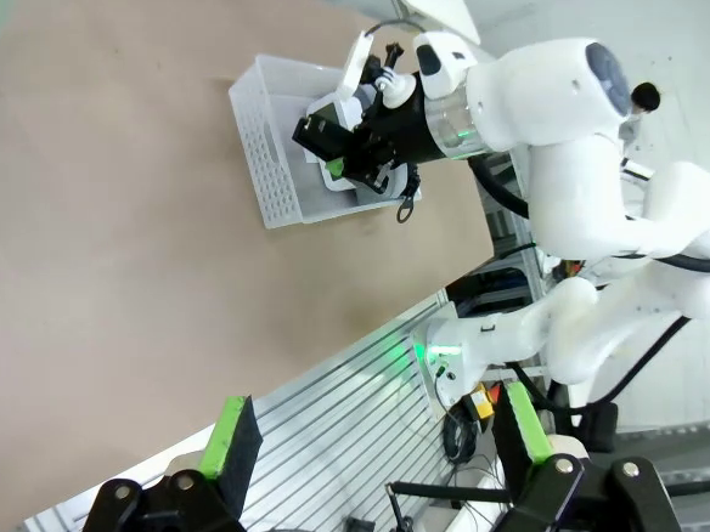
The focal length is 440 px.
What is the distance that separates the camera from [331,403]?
77.6cm

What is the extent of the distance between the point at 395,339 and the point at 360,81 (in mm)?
658

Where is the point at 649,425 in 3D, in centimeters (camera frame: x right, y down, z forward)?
(258.9, 139.0, 307.7)

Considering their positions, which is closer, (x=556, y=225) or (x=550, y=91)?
(x=550, y=91)

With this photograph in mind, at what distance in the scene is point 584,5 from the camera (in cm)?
265.9

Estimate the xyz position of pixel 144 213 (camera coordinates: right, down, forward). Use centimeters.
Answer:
(-21.7, -5.5, 41.7)

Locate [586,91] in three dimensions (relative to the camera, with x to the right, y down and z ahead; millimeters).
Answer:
(179, -134, 290)

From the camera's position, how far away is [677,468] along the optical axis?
242.4cm

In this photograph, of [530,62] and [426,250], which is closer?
[530,62]

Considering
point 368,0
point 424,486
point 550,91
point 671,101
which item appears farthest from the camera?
point 671,101

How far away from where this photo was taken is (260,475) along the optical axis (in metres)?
0.626

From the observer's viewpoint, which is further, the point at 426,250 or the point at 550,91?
the point at 426,250

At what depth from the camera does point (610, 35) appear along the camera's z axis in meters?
2.649

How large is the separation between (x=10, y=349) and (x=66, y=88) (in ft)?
0.866

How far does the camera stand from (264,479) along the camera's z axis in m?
0.628

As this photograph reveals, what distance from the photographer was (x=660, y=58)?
247.3 centimetres

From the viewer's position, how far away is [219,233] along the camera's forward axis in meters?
0.487

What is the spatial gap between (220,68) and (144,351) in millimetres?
370

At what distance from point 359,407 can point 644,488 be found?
789 millimetres

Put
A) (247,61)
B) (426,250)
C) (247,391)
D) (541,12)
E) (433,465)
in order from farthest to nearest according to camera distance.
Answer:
(541,12) → (433,465) → (426,250) → (247,61) → (247,391)

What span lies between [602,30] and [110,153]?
356.1cm

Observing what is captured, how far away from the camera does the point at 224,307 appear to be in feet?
1.558

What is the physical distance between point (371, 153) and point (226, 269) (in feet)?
0.681
